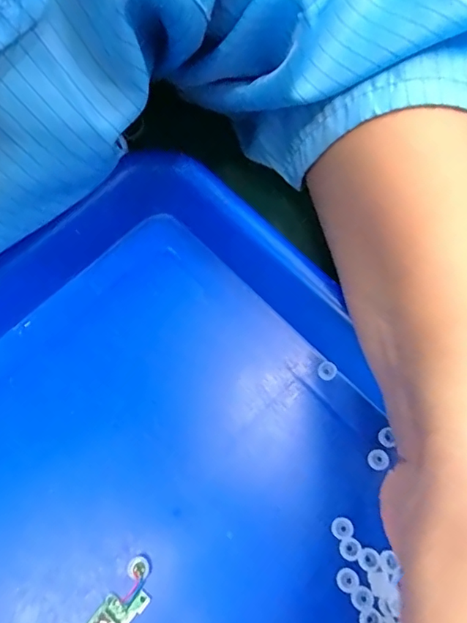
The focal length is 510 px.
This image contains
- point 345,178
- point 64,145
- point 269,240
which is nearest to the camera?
point 64,145

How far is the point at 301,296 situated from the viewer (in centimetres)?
21.5

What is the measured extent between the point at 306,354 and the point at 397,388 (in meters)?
0.073

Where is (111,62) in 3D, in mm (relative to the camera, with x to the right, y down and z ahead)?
(-38, -78, 157)

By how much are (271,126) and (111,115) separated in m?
0.074

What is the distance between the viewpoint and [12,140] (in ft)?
0.518

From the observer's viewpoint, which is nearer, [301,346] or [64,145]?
[64,145]

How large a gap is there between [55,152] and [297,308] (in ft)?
0.373

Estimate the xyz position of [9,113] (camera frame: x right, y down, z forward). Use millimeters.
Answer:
(-68, -60, 152)

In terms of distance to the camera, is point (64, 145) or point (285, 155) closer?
point (64, 145)

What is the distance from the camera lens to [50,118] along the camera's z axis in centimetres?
15.8

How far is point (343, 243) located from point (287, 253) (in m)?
0.029

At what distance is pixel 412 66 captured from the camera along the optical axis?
0.175m

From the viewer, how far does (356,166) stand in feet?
0.588

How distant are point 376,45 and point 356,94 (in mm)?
16

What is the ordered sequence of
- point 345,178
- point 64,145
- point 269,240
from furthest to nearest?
point 269,240 > point 345,178 > point 64,145

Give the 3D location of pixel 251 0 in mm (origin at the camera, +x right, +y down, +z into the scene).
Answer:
(6, -103, 168)

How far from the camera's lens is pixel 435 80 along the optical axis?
0.174m

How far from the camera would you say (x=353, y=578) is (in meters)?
0.193

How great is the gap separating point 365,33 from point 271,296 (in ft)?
0.346

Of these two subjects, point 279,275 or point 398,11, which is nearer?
point 398,11

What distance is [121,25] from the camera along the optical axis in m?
0.147

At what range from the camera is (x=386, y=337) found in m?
0.161
